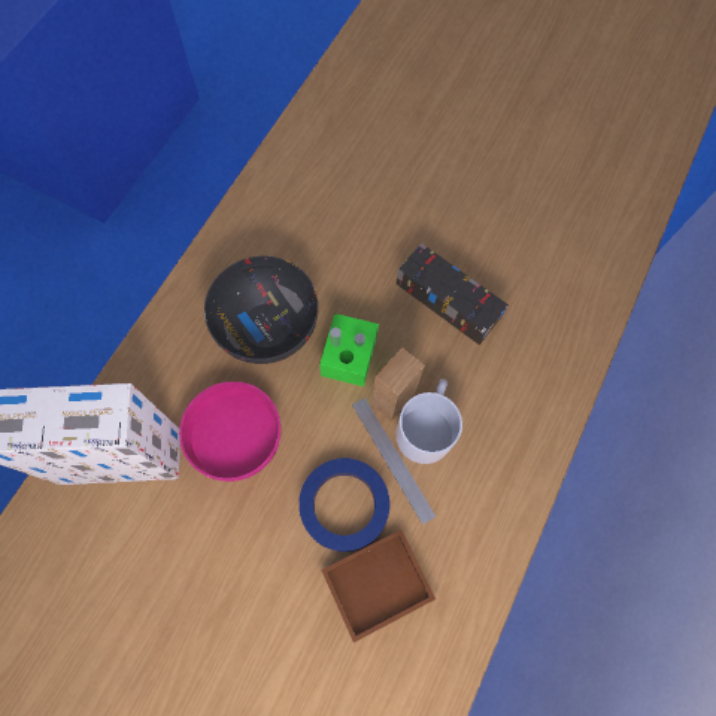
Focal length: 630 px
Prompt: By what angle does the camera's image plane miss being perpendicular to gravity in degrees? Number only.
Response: 20

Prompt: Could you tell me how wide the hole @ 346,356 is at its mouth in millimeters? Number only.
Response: 19

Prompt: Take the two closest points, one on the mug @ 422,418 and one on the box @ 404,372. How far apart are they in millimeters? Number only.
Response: 7

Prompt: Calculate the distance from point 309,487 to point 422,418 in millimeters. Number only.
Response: 174

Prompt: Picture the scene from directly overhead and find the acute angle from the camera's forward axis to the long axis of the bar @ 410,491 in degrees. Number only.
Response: 33

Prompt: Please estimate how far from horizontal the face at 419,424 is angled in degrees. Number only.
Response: 0

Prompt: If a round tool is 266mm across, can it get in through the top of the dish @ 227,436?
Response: no

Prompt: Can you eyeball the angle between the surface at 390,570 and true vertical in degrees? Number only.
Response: 90

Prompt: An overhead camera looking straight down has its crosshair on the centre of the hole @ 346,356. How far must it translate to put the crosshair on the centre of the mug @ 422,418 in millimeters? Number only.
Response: 138

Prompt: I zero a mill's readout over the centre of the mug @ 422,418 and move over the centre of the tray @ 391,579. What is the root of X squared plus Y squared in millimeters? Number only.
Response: 195

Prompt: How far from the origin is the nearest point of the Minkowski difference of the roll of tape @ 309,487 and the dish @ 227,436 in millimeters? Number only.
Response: 51

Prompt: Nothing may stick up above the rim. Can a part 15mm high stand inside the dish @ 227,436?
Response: yes

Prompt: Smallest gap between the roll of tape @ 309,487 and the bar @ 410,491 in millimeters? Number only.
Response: 17

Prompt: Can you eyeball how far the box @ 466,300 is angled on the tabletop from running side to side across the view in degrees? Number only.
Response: 39

